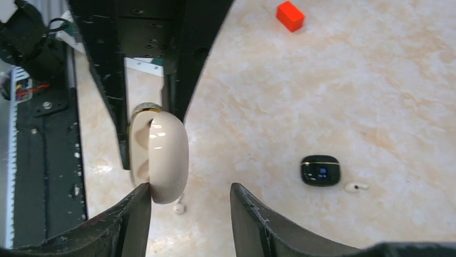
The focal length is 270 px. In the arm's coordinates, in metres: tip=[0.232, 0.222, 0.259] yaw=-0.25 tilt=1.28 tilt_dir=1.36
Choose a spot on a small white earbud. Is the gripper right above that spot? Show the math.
Small white earbud: pixel (353, 187)
Going straight down, the gripper lands at: (214, 238)
Offset right in the picture ≈ 0.194 m
Offset up in the picture ≈ 0.064 m
Picture right, in the arm's axes = (cos(yaw), sin(yaw)) = (cos(-0.25), sin(-0.25)) = (0.969, -0.247)
Picture up, in the arm's axes = (-sin(yaw), cos(yaw)) = (0.247, 0.969)
Move = offset right * picture right + offset up * picture up = 0.194 * (0.969, -0.247) + 0.064 * (0.247, 0.969) = (0.204, 0.014) m
Target = tip + move = (0.232, 0.222) + (0.204, 0.014) = (0.436, 0.236) m
Length of the move = sqrt(0.204^2 + 0.014^2) = 0.204 m
Lined up (within 0.02 m)? 0.204 >= 0.02, so no
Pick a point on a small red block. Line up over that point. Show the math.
Small red block: pixel (291, 17)
Going straight down, the gripper lands at: (214, 238)
Offset right in the picture ≈ 0.146 m
Offset up in the picture ≈ 0.370 m
Picture right, in the arm's axes = (cos(yaw), sin(yaw)) = (cos(-0.25), sin(-0.25)) = (0.969, -0.247)
Picture up, in the arm's axes = (-sin(yaw), cos(yaw)) = (0.247, 0.969)
Move = offset right * picture right + offset up * picture up = 0.146 * (0.969, -0.247) + 0.370 * (0.247, 0.969) = (0.233, 0.322) m
Target = tip + move = (0.232, 0.222) + (0.233, 0.322) = (0.465, 0.544) m
Length of the move = sqrt(0.233^2 + 0.322^2) = 0.397 m
Already lined up (within 0.02 m)? 0.397 >= 0.02, so no
